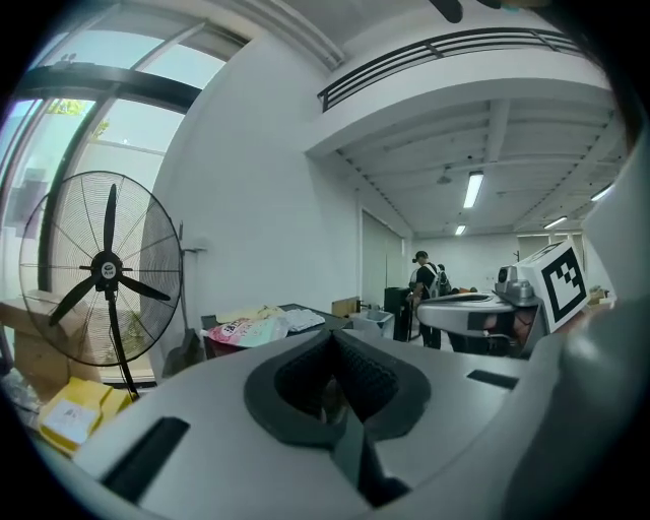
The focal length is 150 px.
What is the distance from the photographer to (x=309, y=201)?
153.9 centimetres

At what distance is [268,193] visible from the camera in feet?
3.87

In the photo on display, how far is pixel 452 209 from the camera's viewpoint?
3017 mm

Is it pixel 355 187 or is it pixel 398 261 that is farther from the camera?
pixel 398 261

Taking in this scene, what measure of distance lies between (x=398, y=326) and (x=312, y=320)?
2401mm

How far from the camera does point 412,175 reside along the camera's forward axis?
2100 mm

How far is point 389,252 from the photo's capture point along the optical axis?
12.366 feet

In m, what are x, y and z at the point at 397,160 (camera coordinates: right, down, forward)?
(1.009, -1.357, 1.841)

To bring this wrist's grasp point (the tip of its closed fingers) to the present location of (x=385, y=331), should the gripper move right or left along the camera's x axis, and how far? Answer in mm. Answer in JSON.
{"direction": "right", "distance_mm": 687}

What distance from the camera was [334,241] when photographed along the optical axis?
185.4 centimetres

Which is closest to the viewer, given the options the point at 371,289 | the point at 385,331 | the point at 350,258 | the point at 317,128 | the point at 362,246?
the point at 317,128

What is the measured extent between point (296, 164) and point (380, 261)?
2617 millimetres

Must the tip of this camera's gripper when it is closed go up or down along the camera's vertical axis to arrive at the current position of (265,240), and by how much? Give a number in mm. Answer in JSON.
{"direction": "up", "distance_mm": 188}

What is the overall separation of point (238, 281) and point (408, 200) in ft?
11.31

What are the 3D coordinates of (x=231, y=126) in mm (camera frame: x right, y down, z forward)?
(-743, -1027, 868)

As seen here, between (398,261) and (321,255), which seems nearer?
(321,255)

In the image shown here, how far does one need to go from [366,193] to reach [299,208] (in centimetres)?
157.6

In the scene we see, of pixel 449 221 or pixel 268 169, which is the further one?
pixel 449 221

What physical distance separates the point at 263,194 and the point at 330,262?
1.02 metres

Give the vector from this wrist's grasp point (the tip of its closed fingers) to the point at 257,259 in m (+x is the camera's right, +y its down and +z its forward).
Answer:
(-0.527, -0.035, 0.998)

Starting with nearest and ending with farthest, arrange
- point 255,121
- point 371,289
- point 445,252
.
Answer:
point 255,121
point 371,289
point 445,252

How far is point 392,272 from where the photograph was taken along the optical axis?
3919 mm

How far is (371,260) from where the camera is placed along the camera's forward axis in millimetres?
2893

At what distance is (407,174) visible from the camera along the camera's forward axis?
6.916 feet

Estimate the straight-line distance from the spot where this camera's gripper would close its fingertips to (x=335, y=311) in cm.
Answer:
178.8

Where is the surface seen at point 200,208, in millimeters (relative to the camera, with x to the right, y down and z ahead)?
(-796, -308, 794)

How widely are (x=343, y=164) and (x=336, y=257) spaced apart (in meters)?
1.32
